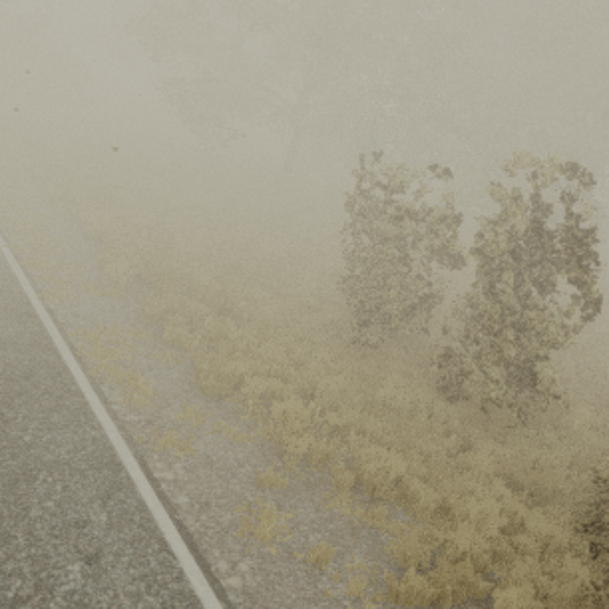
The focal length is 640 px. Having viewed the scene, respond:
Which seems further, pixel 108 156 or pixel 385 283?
pixel 108 156

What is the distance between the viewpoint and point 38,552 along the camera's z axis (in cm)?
678

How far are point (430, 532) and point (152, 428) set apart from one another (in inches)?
167

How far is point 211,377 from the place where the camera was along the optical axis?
1089 cm

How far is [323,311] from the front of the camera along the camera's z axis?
15.2m

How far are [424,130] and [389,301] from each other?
53.9 ft

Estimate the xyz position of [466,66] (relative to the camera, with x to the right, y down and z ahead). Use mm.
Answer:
(8308, -12017, 31380)

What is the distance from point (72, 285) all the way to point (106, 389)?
15.0 ft

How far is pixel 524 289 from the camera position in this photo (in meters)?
9.76

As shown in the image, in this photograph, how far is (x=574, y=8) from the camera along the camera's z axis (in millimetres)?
24401

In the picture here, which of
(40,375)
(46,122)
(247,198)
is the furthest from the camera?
(46,122)

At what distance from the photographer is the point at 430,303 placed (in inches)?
546

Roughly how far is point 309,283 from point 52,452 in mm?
9217

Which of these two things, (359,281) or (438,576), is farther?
(359,281)

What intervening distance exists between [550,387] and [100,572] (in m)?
7.29

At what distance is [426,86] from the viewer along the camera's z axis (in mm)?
27813

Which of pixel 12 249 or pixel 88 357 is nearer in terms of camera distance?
pixel 88 357

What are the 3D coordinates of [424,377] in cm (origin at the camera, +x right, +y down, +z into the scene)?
(257, 152, 1308)

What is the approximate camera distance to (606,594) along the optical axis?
23.5 ft

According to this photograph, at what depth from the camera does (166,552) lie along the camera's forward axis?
7.11 m

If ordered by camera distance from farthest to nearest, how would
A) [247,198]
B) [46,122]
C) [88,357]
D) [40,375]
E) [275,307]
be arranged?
1. [46,122]
2. [247,198]
3. [275,307]
4. [88,357]
5. [40,375]

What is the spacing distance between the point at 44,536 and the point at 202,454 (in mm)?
2551
